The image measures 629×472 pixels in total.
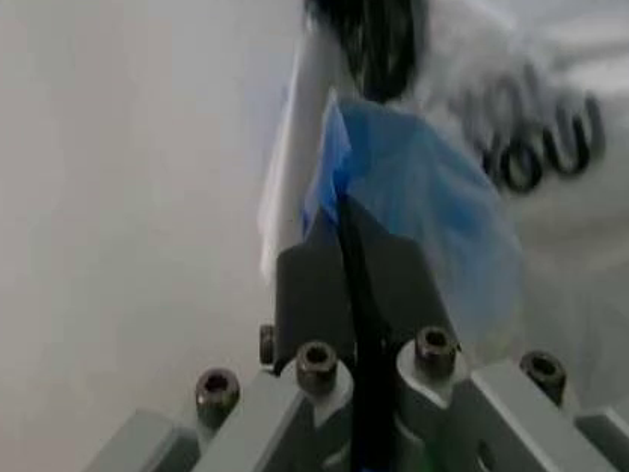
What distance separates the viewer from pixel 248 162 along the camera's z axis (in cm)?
44.9

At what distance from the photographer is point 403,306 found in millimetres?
105

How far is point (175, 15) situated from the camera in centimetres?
43.2

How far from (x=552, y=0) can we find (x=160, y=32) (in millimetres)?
320

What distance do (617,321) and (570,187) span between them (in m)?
0.079

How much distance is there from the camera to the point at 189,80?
1.455 ft

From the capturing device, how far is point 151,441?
0.239 ft

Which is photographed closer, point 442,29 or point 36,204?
point 442,29

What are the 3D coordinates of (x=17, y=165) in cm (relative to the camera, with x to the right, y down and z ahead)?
(-32.1, -5.7, 50.8)

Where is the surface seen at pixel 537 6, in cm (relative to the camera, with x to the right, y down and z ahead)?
(14.9, -11.5, 33.3)

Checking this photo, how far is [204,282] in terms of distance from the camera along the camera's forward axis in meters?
0.489

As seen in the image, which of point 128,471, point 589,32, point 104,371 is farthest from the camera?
point 104,371

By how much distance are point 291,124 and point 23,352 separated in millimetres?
423

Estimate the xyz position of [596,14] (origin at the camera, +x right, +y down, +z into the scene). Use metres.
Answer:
(0.181, -0.107, 0.320)

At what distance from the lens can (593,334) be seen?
0.358m

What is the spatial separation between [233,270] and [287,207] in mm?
136

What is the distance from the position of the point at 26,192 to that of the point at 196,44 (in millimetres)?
241

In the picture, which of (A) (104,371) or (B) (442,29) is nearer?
(B) (442,29)

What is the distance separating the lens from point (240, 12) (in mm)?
419

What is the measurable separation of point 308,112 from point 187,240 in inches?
7.08

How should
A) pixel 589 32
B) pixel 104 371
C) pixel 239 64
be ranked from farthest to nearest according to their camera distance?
pixel 104 371
pixel 239 64
pixel 589 32

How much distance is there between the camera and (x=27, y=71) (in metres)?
0.479

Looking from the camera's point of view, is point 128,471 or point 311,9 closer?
point 128,471
